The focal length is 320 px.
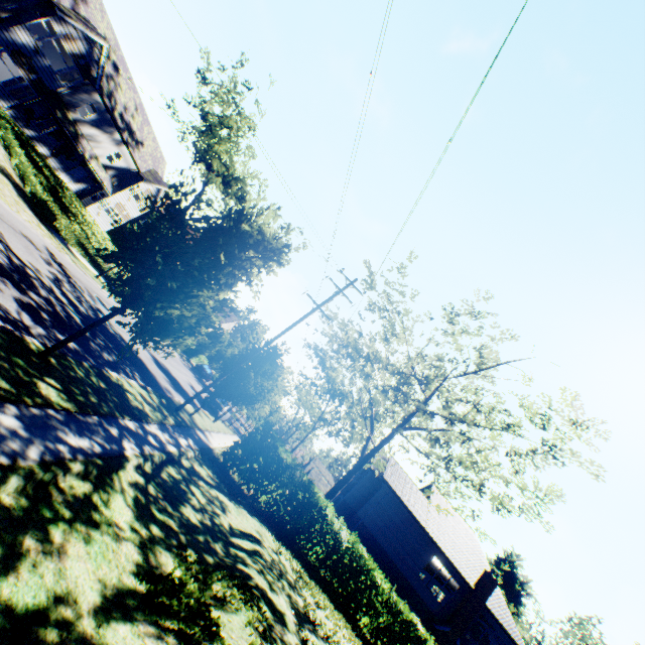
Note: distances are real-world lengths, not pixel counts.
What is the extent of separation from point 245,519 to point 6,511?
1058 centimetres

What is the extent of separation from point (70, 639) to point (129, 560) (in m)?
1.82

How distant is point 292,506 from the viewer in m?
16.4

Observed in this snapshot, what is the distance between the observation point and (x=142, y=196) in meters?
40.2

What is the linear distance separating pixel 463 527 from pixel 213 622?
31.6 m

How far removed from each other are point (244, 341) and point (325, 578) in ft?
176

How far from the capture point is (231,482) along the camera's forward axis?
16.5 metres

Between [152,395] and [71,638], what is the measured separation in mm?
10899

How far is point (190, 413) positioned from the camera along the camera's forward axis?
18062 mm

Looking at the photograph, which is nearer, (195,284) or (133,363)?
(195,284)

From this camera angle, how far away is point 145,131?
119 feet

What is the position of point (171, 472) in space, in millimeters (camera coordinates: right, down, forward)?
(-4606, 4575, 9859)

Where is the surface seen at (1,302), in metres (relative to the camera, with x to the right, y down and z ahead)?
(-7.36, -0.45, 7.39)

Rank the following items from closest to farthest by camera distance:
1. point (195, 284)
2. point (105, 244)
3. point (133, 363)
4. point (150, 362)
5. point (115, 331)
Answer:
point (195, 284) → point (133, 363) → point (115, 331) → point (150, 362) → point (105, 244)

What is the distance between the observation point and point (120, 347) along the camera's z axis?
14648mm

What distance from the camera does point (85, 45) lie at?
78.4 ft

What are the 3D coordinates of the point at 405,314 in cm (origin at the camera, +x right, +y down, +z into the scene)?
(444, -40, 1720)

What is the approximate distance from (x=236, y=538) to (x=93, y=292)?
47.6 ft

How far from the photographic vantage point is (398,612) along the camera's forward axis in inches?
612

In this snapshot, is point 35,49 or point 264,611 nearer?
point 264,611

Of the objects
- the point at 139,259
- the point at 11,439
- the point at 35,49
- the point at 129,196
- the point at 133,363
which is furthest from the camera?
the point at 129,196

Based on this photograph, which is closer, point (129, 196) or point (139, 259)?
point (139, 259)

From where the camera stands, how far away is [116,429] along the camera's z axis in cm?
806
